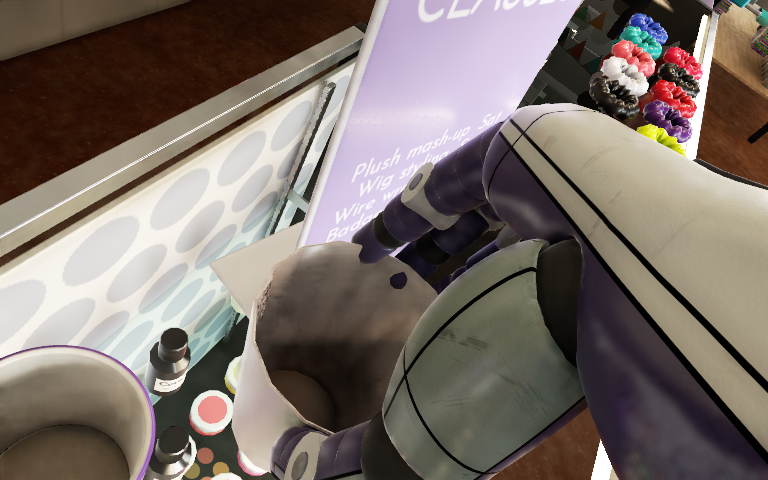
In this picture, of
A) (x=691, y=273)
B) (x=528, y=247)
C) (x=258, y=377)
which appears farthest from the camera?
(x=258, y=377)

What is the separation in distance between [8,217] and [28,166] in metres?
1.342

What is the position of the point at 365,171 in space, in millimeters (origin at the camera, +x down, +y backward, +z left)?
(-37, -292, 10)

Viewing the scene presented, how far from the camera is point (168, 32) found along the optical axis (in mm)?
2024

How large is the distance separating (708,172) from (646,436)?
43 millimetres

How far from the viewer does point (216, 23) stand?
7.133 feet

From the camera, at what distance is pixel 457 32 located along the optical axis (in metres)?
0.257

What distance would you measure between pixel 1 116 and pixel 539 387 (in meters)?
1.861

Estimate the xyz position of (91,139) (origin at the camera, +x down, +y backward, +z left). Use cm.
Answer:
(-30.1, -160.1, 87.6)

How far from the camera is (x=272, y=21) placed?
234.2 cm

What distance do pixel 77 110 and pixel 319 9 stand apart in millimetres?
1318

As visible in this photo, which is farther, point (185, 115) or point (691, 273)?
point (185, 115)

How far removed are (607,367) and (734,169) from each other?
408.1 cm

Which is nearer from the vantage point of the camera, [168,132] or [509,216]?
[509,216]

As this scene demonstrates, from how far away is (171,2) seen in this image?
2102 mm

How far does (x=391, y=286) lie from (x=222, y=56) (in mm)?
2099

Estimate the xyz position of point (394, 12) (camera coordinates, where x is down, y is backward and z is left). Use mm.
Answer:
(-90, -211, -4)

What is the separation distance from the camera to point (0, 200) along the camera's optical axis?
137.8 cm

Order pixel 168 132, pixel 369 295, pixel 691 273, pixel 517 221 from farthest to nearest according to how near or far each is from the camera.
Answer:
1. pixel 168 132
2. pixel 369 295
3. pixel 517 221
4. pixel 691 273

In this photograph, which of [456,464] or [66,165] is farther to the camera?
[66,165]

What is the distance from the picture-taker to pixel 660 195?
0.074m

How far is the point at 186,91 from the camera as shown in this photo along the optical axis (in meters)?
1.878

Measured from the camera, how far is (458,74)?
0.290m
